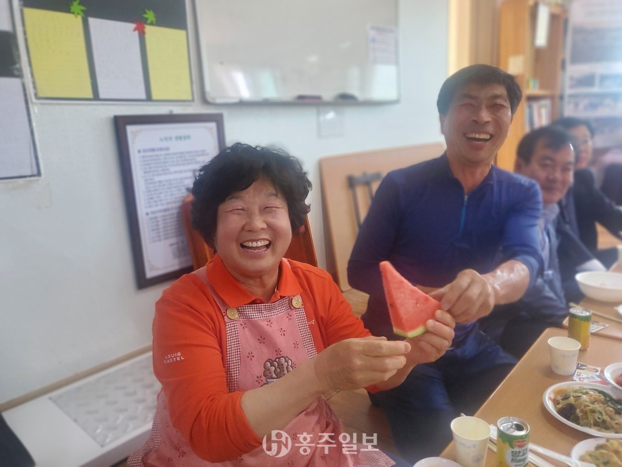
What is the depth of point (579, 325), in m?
1.248
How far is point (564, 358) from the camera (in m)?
1.126
